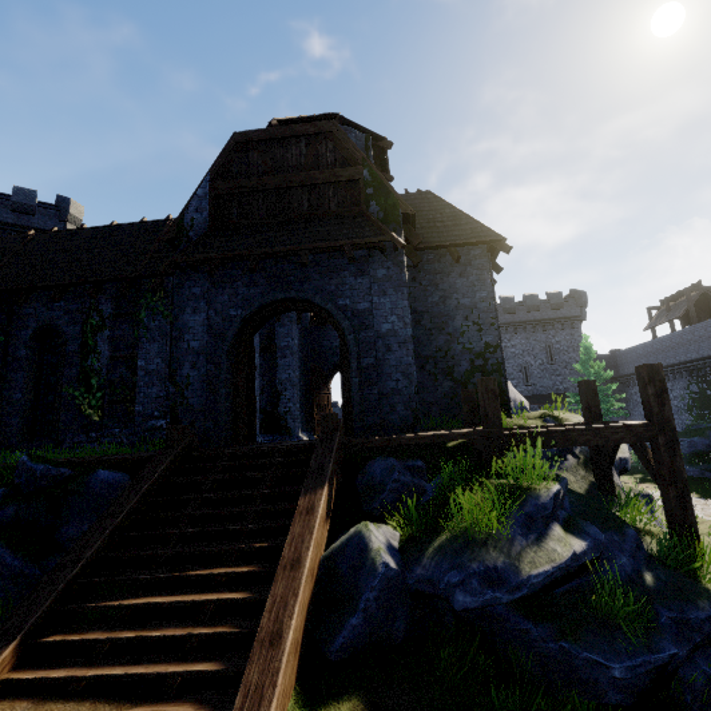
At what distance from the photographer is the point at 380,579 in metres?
5.18

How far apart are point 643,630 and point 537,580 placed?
1672 millimetres

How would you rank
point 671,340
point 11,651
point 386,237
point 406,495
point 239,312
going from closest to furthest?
point 11,651 < point 406,495 < point 386,237 < point 239,312 < point 671,340

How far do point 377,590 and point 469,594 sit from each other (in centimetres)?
106

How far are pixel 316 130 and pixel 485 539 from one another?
11.5m

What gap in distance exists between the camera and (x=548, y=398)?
4319 cm

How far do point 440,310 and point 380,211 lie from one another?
13.3ft

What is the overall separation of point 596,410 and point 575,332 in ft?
125

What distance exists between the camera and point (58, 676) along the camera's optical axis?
4739 millimetres

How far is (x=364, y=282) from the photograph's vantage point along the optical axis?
11.3 m

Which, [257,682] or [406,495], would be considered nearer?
[257,682]

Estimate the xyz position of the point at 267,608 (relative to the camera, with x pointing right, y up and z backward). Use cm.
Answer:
(-93, -270, -488)

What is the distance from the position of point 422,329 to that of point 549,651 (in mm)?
9700

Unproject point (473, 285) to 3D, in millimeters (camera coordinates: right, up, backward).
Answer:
(3955, 2376, -13893)

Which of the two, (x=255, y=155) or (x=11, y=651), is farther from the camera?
(x=255, y=155)

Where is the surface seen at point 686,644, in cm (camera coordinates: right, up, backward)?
(428, -372, -552)

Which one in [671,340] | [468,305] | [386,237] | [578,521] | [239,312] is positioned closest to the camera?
[578,521]

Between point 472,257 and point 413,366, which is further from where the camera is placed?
point 472,257

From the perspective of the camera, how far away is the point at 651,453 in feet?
26.1

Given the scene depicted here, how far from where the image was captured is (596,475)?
10.2 m

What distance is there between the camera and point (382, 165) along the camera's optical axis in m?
18.8

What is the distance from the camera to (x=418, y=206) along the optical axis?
51.0 ft

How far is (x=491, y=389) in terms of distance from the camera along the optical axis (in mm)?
7846
